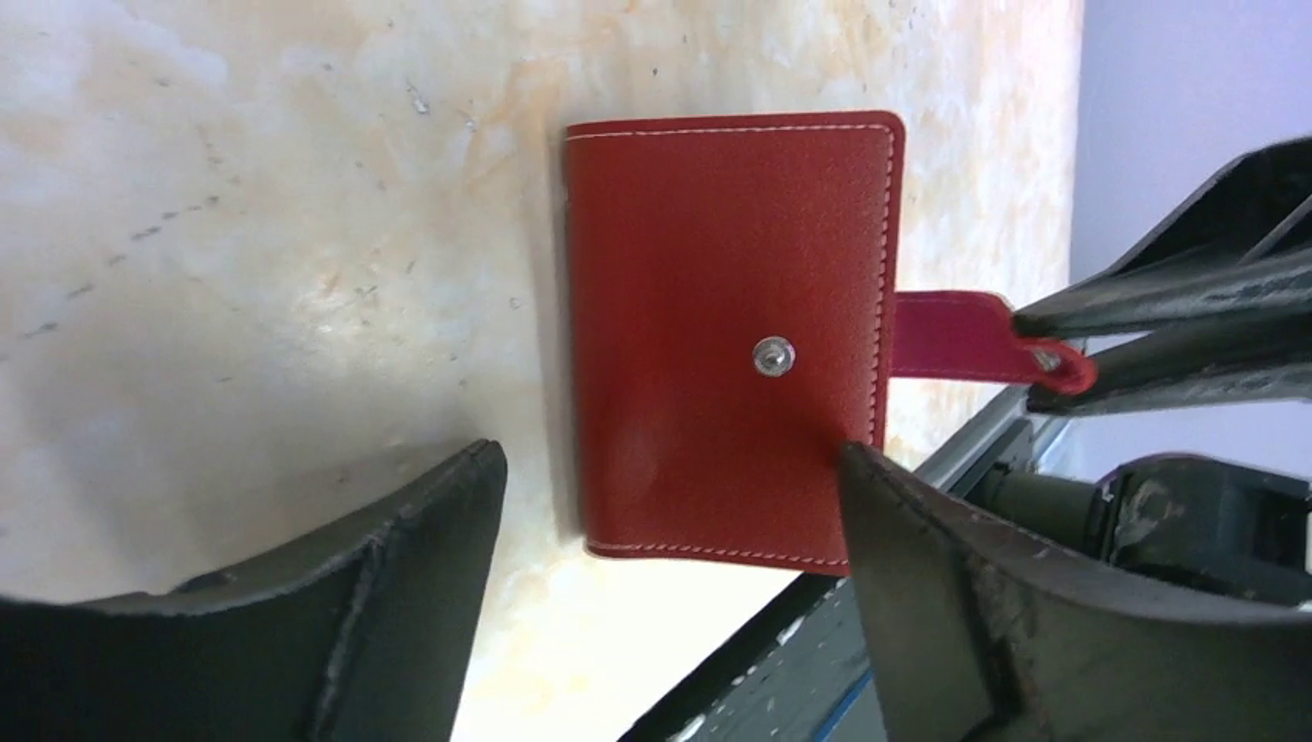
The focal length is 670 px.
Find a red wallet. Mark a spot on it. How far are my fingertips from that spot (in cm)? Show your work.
Where the fingertips would meet: pixel (666, 458), depth ~ 14.9 cm
Red wallet: pixel (749, 331), depth ~ 14.9 cm
Ahead = object depth - fingertip depth = 14.9 - 14.9 = 0.0 cm
Right of the fingertips ~ 1.8 cm
Down from the fingertips ~ -2.8 cm
Distance = sqrt(ahead**2 + right**2 + down**2) = sqrt(0.0**2 + 1.8**2 + (-2.8)**2) = 3.3 cm
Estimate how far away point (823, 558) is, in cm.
15.5
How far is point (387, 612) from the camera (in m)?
0.090
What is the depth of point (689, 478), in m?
0.159
